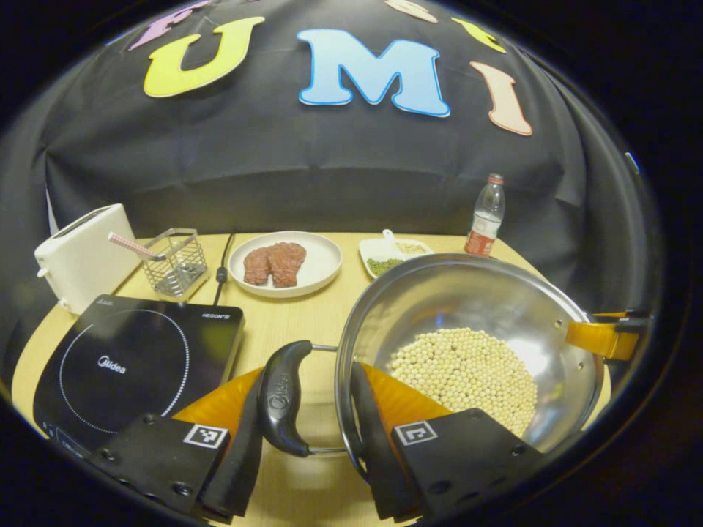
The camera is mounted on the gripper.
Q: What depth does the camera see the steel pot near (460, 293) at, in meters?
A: About 0.233m
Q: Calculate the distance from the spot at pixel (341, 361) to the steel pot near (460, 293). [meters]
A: About 0.170m
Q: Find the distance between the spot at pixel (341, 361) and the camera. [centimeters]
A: About 12.0cm
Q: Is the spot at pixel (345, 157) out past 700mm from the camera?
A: Nope
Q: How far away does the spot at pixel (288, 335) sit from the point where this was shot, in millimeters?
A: About 249mm
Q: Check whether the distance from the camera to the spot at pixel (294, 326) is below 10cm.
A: Nope
